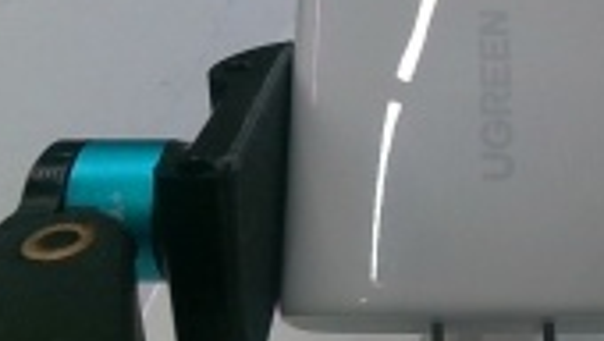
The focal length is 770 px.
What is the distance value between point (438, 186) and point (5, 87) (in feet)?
1.195

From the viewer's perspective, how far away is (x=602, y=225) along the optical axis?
79mm

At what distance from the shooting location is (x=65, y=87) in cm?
38.5

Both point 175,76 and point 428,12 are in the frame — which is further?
point 175,76

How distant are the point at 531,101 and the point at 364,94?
1.9cm

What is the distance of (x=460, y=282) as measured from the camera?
0.259ft

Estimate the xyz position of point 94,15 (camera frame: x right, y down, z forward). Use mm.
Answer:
(-107, -82, 418)

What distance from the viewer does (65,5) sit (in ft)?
1.428

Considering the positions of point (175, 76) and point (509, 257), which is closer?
point (509, 257)

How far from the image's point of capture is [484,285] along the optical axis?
0.079 metres

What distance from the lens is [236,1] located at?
37.8cm

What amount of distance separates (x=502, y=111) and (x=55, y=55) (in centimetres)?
36.1

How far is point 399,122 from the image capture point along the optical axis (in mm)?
83

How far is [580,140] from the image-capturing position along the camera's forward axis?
0.080m

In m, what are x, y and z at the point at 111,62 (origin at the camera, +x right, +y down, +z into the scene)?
(-0.090, -0.053, 0.384)

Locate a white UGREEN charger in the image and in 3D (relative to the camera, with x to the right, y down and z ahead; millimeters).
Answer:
[484,111], at (20, -6, 81)
